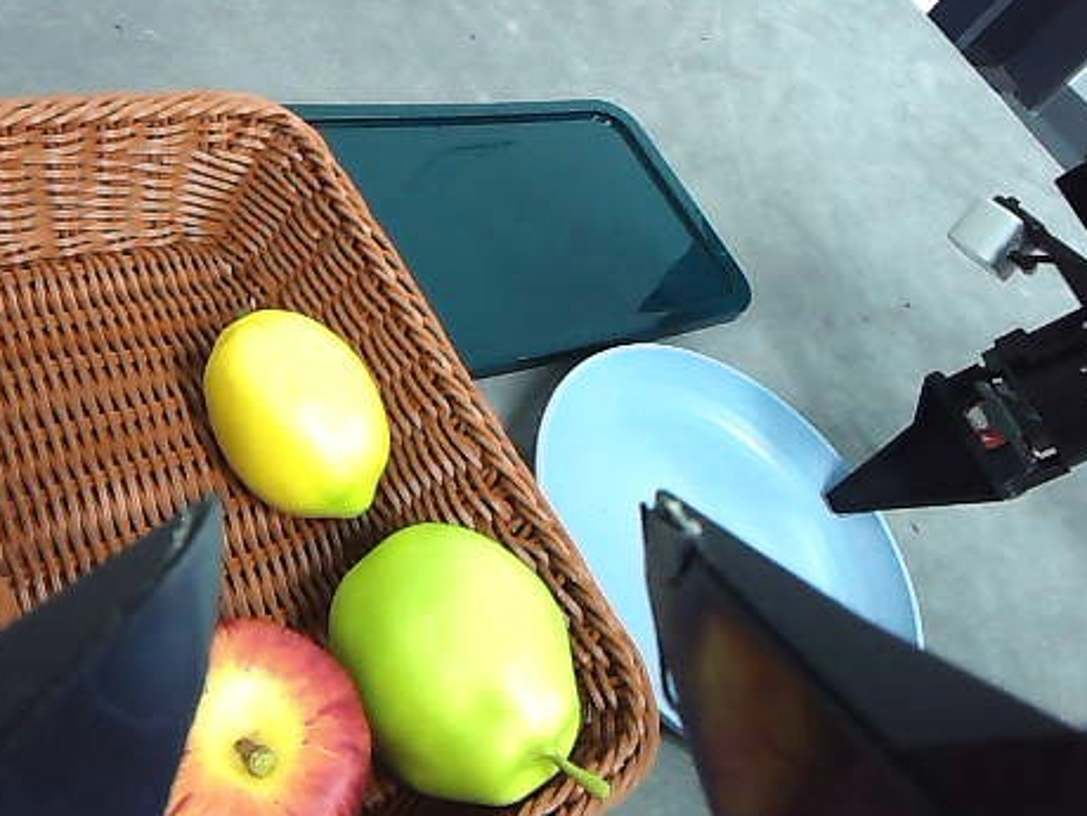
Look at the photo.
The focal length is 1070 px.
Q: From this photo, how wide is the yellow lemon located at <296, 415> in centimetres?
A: approximately 6.0 centimeters
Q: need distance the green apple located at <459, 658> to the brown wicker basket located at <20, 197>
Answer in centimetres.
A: approximately 22.9 centimeters
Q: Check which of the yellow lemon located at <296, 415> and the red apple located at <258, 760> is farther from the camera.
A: the yellow lemon
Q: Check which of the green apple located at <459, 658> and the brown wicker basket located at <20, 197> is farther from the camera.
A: the brown wicker basket
